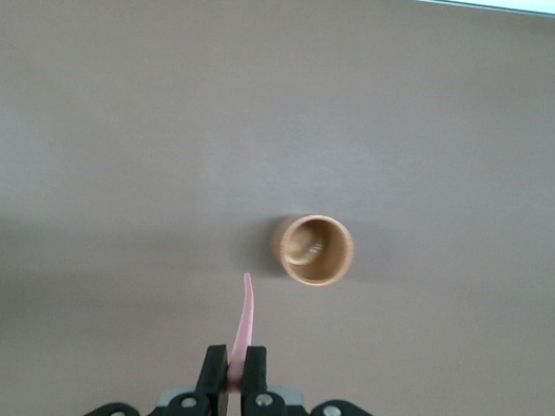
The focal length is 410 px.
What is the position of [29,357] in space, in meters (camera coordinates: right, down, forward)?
(-0.342, 0.206, 0.540)

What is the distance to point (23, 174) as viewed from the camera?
0.534 metres

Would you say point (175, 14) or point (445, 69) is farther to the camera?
point (445, 69)

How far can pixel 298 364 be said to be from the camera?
575mm

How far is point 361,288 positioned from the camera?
581 millimetres

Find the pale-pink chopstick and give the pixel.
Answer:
(243, 322)

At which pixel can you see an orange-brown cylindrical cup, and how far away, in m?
(313, 250), 0.565 m

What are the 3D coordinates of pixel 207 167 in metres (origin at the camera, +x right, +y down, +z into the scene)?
(-0.096, -0.055, 0.556)

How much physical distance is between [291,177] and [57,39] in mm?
362

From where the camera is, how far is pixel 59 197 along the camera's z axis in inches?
21.22

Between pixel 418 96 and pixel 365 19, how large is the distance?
0.421 feet

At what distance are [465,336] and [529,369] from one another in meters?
0.112

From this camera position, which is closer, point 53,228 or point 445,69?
point 53,228

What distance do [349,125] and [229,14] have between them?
0.221 m

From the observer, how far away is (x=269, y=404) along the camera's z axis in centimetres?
11.3

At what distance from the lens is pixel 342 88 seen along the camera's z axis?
0.569m

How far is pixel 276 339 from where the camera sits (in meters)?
0.572

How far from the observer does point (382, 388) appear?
1.927 feet
